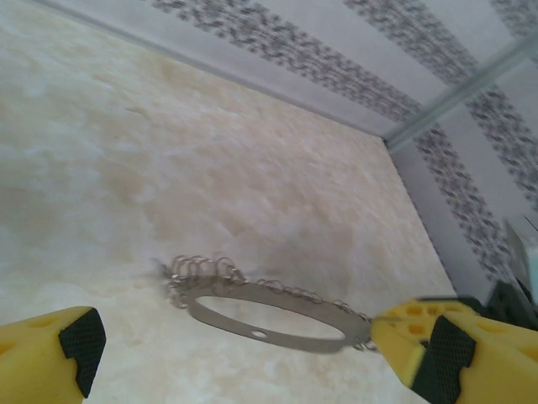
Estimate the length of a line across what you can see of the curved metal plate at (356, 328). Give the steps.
Real size ≈ 15.8 cm
Opposite edges: (187, 294), (366, 340)
Apparent size = √((366 - 187)² + (340 - 294)²) = 185 px
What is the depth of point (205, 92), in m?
0.459
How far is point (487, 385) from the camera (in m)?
0.072
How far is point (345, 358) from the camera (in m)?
0.381
